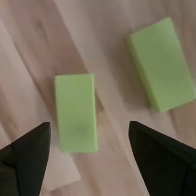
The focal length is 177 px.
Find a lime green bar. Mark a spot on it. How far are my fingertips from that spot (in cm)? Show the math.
Where the fingertips would meet: at (92, 128), depth ≈ 10.9 cm
Lime green bar: at (75, 111), depth ≈ 13.9 cm
Forward = object depth - fingertip depth = 13.9 - 10.9 = 3.0 cm
Right of the fingertips ≈ -1.0 cm
Down from the fingertips ≈ -0.8 cm
Distance = √(forward² + right² + down²) = √(3.0² + (-1.0)² + (-0.8)²) = 3.3 cm
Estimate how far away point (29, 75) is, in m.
0.154
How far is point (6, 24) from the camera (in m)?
0.149
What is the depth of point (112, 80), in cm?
14.9
